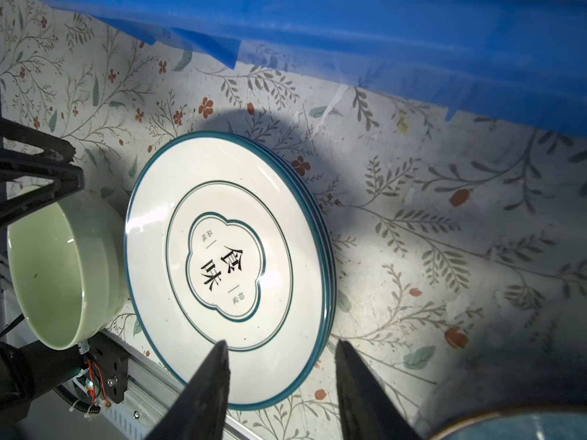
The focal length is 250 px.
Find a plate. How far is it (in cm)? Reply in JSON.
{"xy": [232, 268], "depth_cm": 20.2}
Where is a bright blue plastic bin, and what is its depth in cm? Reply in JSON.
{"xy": [542, 63], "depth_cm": 5.5}
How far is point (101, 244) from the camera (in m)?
0.227
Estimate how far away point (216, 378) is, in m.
0.076
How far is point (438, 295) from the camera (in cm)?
15.2
